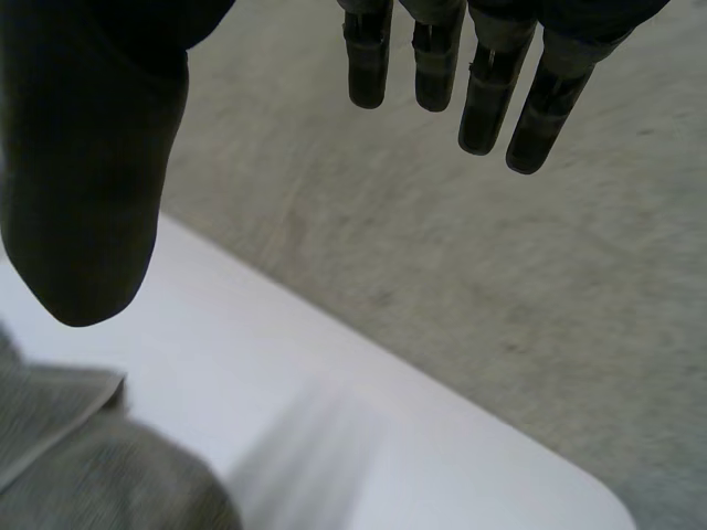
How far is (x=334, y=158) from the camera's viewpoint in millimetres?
656

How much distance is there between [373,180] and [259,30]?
0.948 ft

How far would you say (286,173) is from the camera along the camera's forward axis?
26.84 inches

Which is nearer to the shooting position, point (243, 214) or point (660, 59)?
point (660, 59)

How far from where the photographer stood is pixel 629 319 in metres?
0.577

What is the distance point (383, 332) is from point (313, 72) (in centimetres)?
40.8

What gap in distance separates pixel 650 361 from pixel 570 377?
3.97 inches

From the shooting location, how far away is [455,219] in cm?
62.0

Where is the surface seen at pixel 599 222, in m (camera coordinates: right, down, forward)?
(0.327, -0.051, 0.567)

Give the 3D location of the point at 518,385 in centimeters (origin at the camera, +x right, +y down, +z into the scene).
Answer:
(24.8, 18.3, 63.6)

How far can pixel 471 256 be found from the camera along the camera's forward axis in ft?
2.042

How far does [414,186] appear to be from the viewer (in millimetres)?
628

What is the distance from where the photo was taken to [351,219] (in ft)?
2.179

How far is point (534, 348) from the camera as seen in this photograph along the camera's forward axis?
24.38 inches

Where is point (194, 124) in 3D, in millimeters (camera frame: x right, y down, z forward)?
(-255, -226, 714)

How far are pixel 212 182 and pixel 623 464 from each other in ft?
2.475

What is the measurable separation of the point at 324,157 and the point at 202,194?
0.741 feet

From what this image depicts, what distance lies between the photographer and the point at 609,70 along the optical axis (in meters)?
0.535

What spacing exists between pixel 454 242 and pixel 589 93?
0.831 ft
